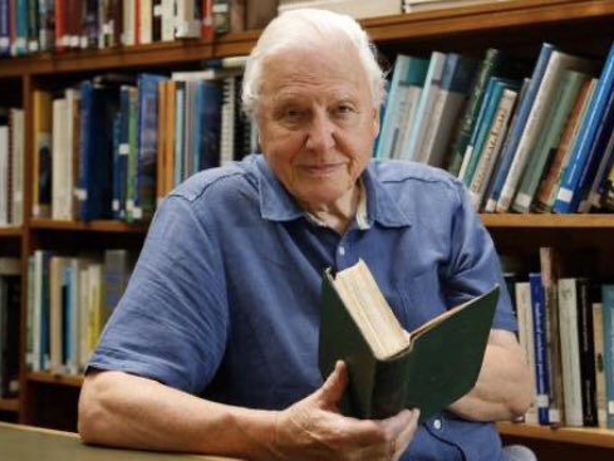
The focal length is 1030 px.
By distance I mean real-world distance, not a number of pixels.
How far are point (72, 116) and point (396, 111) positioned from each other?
921mm

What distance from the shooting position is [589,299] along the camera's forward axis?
1884mm

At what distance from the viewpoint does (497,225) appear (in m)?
1.95

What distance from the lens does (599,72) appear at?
193cm

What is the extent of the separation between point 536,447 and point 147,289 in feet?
3.94

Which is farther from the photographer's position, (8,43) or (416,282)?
(8,43)

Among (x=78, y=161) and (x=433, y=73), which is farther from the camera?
(x=78, y=161)

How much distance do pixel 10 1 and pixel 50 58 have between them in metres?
0.21

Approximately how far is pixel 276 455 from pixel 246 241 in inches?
13.4

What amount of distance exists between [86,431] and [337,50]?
23.7 inches

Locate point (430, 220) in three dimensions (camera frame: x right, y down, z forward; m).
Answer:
(0.18, -0.01, 1.52)

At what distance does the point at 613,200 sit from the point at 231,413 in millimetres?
909

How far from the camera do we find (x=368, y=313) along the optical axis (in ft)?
3.63

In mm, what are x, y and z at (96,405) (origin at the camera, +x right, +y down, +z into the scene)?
(-259, 214, 1277)

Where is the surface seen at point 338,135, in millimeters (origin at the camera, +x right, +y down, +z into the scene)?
(44, -133, 1445)

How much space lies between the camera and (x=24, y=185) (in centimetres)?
269

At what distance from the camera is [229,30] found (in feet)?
7.52

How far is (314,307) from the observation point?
142 centimetres

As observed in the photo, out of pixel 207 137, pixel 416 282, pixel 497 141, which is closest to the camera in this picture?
pixel 416 282

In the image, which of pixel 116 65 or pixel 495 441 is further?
pixel 116 65

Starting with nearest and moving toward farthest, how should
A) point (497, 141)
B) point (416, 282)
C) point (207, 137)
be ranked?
point (416, 282), point (497, 141), point (207, 137)

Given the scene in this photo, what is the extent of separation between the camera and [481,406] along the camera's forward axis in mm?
1447

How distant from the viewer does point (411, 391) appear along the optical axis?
112 centimetres
